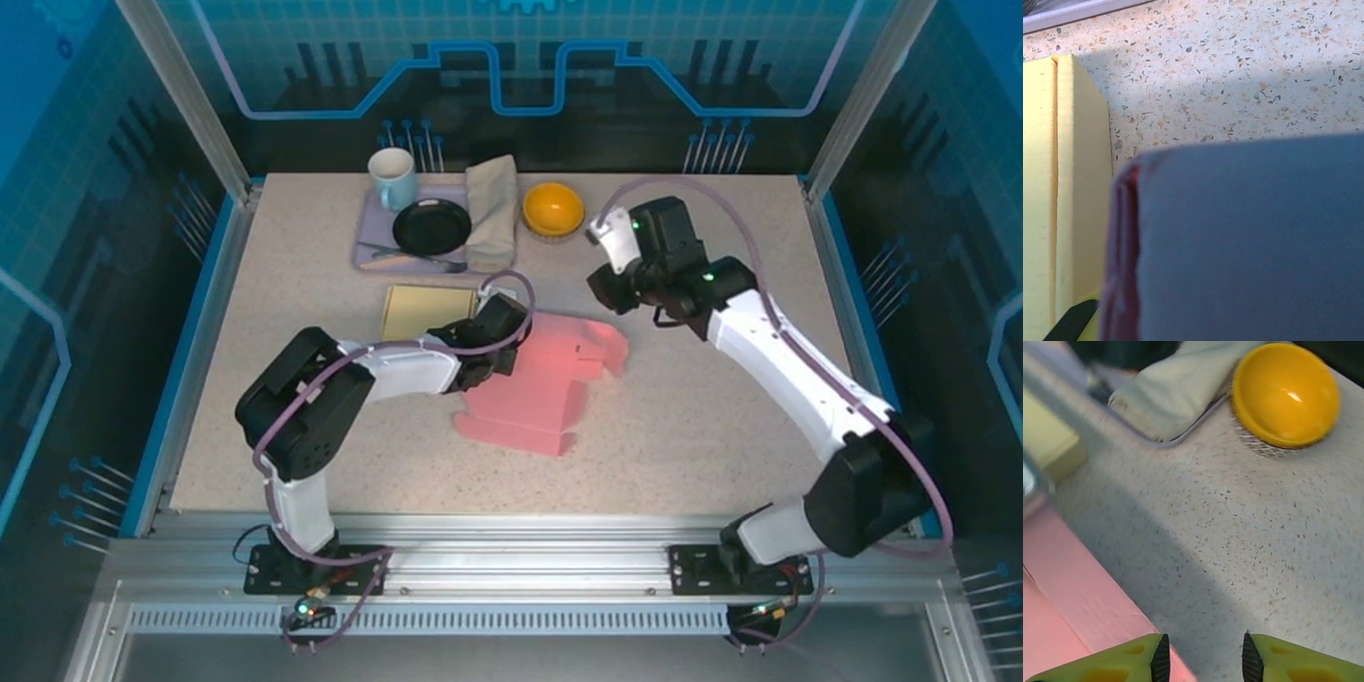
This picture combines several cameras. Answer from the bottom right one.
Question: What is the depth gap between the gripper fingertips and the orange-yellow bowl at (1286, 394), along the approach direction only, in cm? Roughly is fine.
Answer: Roughly 30 cm.

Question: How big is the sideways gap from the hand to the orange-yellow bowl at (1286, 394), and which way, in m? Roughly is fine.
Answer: Right 0.09 m.

